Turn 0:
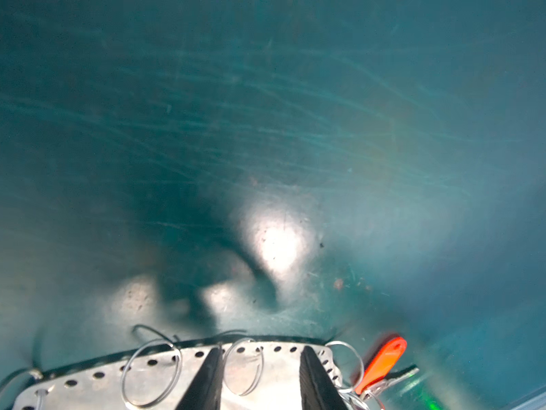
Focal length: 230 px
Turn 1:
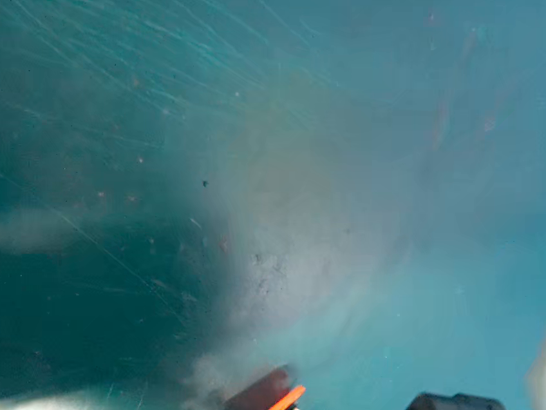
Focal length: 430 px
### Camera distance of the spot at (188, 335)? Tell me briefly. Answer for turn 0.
Depth: 3.6 inches.

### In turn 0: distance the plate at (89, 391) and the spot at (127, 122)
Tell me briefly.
Roughly 3.9 inches in a straight line.

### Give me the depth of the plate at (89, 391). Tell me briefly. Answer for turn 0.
About 3.3 inches.

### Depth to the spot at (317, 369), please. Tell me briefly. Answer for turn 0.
About 2.9 inches.

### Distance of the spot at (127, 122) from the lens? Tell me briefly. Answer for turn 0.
Approximately 2.5 inches.

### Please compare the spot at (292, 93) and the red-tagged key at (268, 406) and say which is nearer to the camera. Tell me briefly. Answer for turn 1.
The nearer one is the spot at (292, 93).

